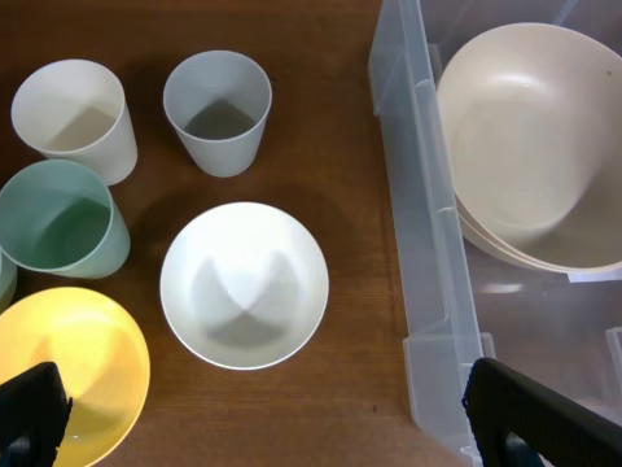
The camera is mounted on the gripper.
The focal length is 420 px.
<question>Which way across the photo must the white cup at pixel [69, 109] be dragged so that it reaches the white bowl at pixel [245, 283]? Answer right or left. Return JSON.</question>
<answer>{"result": "right"}</answer>
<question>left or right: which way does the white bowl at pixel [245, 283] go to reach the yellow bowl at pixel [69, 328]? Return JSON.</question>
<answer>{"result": "left"}</answer>
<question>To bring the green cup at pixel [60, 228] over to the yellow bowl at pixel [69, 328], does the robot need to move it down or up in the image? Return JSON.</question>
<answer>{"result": "down"}</answer>
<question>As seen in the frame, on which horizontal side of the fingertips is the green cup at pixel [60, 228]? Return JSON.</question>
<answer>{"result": "left"}</answer>
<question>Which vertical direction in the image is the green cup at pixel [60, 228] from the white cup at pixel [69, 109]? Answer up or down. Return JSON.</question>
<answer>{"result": "down"}</answer>
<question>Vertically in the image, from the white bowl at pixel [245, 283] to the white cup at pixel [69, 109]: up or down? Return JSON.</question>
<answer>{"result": "up"}</answer>
